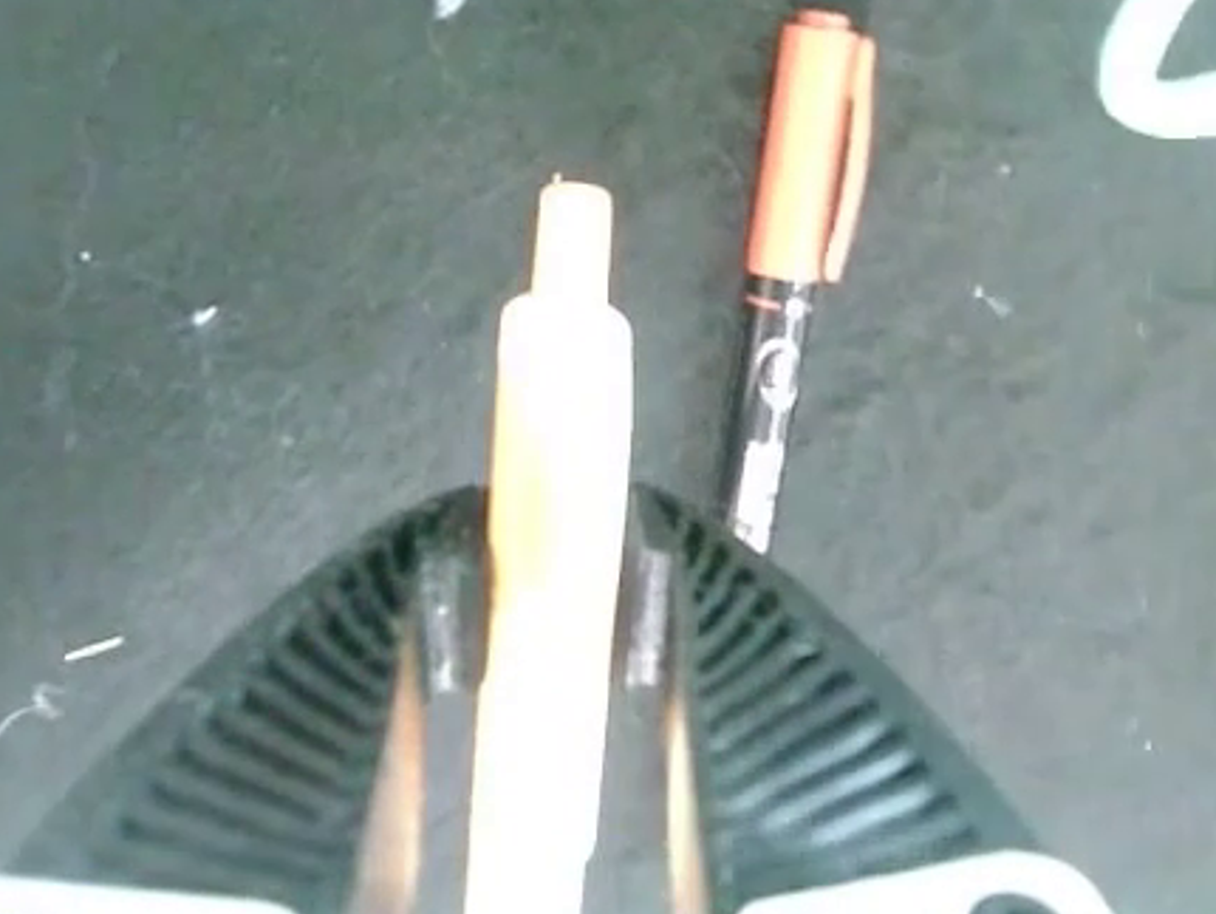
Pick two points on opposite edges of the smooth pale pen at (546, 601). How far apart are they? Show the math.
Physical size ≈ 1.3 cm
Opposite edges: (488, 598), (615, 606)
Size in pixels = sqrt((615 - 488)^2 + (606 - 598)^2) = 127 px
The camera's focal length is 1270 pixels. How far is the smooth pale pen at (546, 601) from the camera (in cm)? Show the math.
Depth = focal length * physical size / size in pixels = 1270 * 1.3 / 127 = 13.0 cm
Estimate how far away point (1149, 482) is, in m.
0.24
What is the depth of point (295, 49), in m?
0.19
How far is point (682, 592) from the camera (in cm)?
11.5
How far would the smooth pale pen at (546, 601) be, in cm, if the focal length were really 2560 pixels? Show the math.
Depth = focal length * physical size / size in pixels = 2560 * 1.3 / 127 = 26.2 cm
